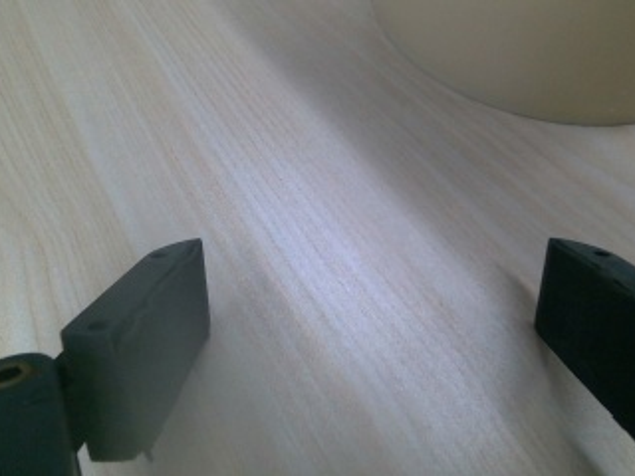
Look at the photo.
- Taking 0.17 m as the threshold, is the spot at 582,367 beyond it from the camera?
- No.
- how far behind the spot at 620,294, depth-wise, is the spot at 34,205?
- 0.059 m.
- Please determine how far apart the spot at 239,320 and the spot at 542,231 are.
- 0.082 m.
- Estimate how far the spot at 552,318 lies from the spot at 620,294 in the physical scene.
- 0.019 m.
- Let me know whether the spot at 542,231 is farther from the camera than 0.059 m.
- Yes.
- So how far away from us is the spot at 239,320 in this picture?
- 0.104 m.
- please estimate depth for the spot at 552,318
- 0.083 m.
